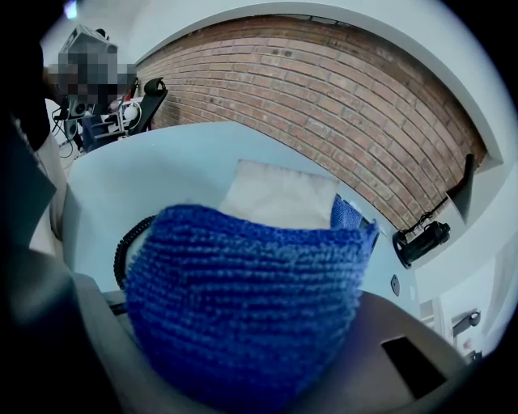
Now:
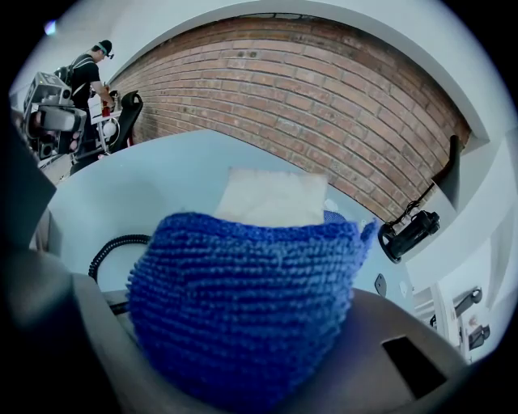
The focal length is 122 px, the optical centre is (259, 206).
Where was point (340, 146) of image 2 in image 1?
[365, 152]
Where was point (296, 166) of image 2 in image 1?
[321, 166]
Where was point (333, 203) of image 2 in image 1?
[357, 206]
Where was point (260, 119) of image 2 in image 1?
[290, 117]
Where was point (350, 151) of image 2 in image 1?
[373, 158]
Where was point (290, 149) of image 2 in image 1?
[317, 149]
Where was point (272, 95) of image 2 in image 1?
[304, 96]
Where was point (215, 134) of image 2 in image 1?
[243, 127]
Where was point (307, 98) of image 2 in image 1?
[339, 102]
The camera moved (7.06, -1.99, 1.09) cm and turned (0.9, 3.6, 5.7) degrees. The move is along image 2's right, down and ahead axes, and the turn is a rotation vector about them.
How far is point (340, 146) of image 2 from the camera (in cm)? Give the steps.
Match in image 1: (365, 152)
Lens distortion: too large to triangulate
Estimated depth: about 42.6 cm
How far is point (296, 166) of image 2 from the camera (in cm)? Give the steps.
Match in image 1: (321, 166)
Lens distortion: too large to triangulate
Estimated depth: about 55.8 cm
